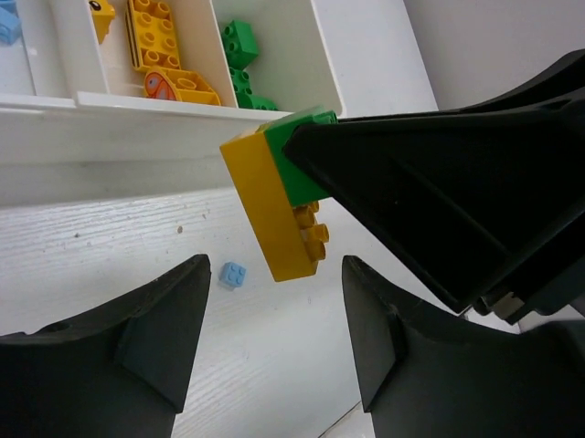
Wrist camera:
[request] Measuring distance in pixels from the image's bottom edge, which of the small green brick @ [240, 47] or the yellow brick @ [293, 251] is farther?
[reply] the small green brick
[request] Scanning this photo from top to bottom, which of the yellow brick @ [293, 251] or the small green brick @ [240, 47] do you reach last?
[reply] the yellow brick
